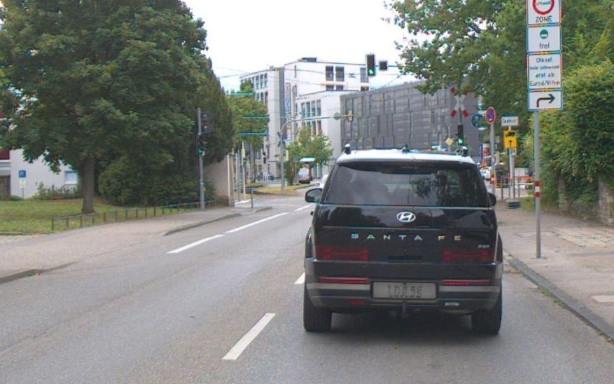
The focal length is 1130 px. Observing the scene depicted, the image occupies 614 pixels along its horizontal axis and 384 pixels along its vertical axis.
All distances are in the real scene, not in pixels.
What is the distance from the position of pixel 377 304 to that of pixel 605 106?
18.7 m

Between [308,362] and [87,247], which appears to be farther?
[87,247]

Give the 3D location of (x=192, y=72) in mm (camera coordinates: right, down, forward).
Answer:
(-4105, -4131, 41373)

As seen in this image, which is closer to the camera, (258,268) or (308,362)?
(308,362)

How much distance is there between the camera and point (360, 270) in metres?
9.67

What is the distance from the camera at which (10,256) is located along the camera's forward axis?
2484 cm

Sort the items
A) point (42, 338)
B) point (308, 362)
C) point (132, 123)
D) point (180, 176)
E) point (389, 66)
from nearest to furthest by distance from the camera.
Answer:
1. point (308, 362)
2. point (42, 338)
3. point (132, 123)
4. point (389, 66)
5. point (180, 176)

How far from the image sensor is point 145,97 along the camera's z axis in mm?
40611

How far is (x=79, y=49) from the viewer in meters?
42.8

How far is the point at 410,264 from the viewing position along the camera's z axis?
32.1 ft

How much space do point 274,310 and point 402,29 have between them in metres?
33.0

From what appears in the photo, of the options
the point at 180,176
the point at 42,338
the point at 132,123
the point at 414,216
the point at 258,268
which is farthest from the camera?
the point at 180,176

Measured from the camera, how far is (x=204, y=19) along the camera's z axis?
44127 millimetres

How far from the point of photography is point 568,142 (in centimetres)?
2916

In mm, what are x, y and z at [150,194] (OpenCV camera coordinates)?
(-7418, 117, 54617)

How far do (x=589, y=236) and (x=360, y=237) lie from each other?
1530cm

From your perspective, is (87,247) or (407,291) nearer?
(407,291)

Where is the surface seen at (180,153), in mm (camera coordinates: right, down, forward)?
(-5883, -1715, 53593)

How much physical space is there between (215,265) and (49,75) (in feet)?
76.6

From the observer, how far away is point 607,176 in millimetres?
27412

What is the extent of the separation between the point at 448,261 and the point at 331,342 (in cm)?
146

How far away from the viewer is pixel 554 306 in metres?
13.1

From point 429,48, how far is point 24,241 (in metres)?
20.9
